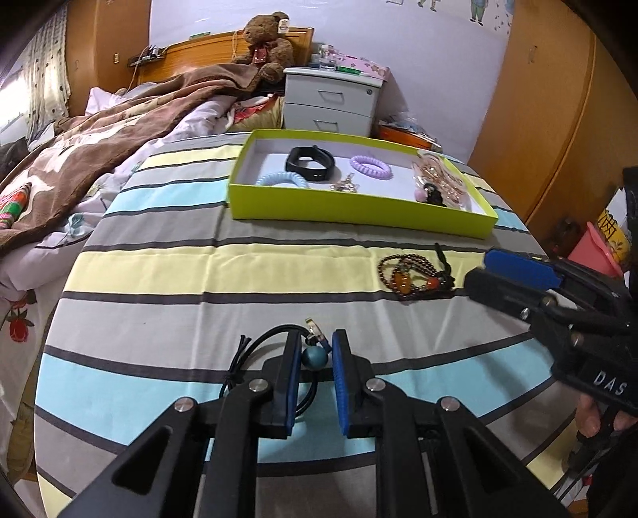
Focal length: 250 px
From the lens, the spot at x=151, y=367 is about 0.114 m away.
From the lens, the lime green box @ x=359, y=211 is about 0.200 m away.
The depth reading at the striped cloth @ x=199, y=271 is 0.161 m.
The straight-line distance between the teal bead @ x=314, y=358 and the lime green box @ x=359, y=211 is 0.132 m.
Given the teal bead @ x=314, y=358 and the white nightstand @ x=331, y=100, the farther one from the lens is the white nightstand.
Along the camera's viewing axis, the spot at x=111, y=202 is 0.331 m out.
